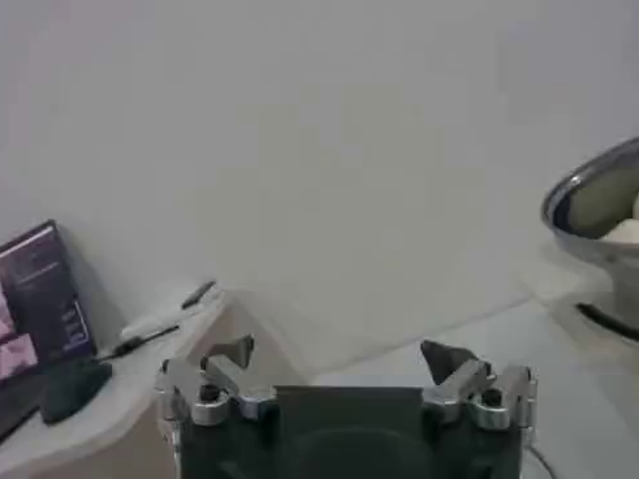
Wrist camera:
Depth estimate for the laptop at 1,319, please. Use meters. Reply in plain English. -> From where the picture was taken, the laptop at 1,319 is about 0.814 meters away.
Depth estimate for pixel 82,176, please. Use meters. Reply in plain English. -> From where the picture was taken, pixel 82,176 is about 0.753 meters away.
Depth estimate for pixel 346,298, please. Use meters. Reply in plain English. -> From where the picture was taken, pixel 346,298 is about 0.724 meters away.
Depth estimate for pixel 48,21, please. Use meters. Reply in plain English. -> From where the picture was taken, pixel 48,21 is about 0.692 meters away.
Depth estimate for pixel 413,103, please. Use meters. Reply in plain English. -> From where the picture was taken, pixel 413,103 is about 0.617 meters away.
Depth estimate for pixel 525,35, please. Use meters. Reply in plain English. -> From where the picture was taken, pixel 525,35 is about 0.565 meters away.
